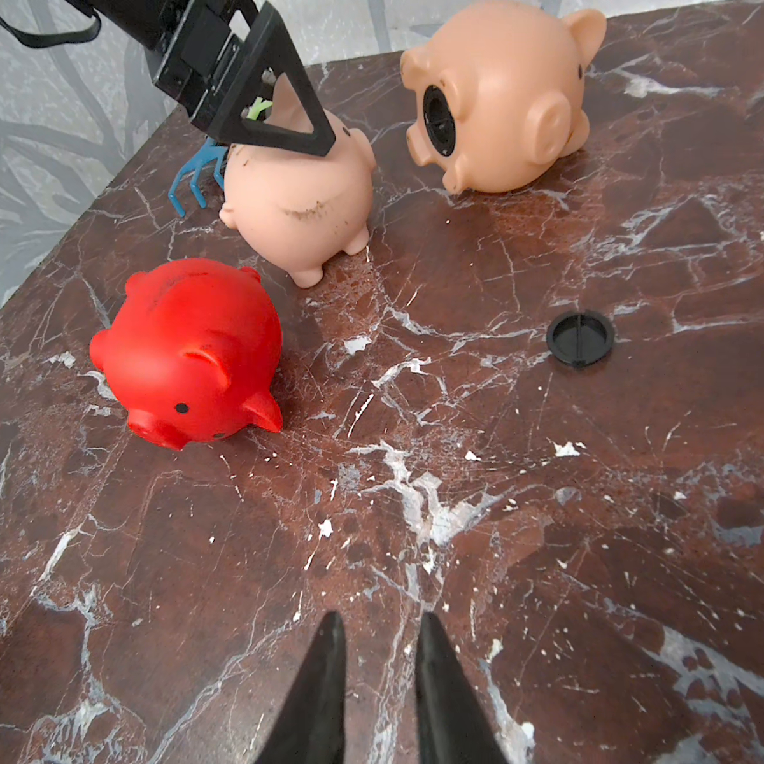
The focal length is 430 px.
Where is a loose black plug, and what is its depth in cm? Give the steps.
Pixel: (579, 338)
Opposite edges: (550, 352), (610, 323)
Size in pixels = √((610 - 550)² + (352 - 323)²) = 67 px
True size ≈ 3.7 cm
Depth = focal length · true size / size in pixels = 430 · 3.7 / 67 = 23.7 cm
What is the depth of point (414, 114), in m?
0.436
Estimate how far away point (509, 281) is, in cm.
29.6
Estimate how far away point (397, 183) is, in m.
0.392
